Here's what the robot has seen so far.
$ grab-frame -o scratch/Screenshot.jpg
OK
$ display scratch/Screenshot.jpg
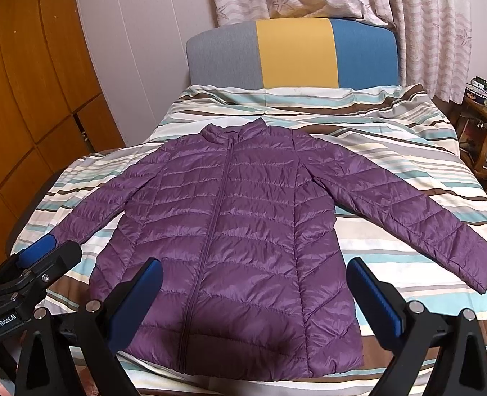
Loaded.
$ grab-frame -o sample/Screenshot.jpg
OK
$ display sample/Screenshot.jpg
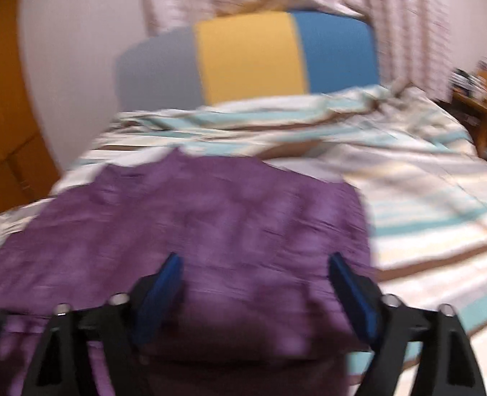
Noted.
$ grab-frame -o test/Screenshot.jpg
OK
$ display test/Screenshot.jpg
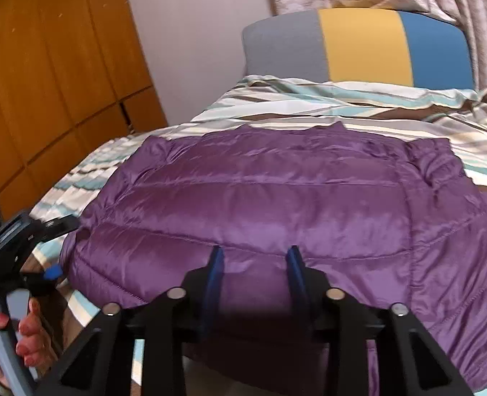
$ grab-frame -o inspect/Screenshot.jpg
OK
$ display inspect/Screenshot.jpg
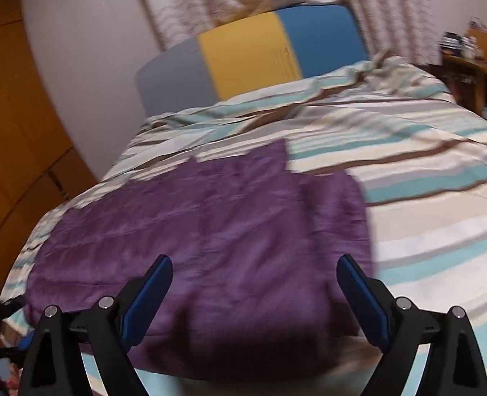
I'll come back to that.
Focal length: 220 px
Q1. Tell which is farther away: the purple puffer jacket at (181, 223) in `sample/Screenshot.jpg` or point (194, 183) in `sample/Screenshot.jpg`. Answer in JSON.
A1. {"result": "point (194, 183) in `sample/Screenshot.jpg`"}

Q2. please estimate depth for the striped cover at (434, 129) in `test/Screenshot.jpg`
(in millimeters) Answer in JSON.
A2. {"result_mm": 280}

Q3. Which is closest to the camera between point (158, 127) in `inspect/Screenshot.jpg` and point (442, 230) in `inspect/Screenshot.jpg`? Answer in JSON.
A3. {"result": "point (442, 230) in `inspect/Screenshot.jpg`"}

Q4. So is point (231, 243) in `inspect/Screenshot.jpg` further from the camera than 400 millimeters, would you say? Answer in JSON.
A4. {"result": false}

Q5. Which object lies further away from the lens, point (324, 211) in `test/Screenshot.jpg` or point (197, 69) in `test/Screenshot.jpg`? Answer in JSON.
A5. {"result": "point (197, 69) in `test/Screenshot.jpg`"}

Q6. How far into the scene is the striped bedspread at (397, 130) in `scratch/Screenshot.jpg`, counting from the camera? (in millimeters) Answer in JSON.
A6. {"result_mm": 632}

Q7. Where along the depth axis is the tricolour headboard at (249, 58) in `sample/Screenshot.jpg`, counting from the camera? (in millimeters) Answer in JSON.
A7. {"result_mm": 707}

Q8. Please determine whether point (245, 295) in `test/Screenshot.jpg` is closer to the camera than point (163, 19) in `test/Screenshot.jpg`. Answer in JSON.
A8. {"result": true}

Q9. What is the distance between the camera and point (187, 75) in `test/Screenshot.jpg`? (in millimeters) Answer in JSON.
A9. {"result_mm": 1396}

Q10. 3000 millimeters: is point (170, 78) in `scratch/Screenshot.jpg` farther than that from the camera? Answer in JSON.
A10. {"result": false}

